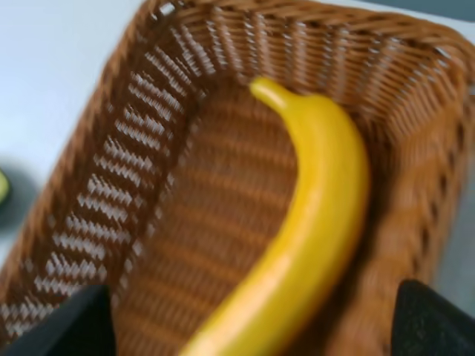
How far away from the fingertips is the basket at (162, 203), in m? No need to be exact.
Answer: 0.19 m
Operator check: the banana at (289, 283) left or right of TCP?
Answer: Right
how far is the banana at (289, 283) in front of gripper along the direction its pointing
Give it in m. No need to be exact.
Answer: 0.09 m
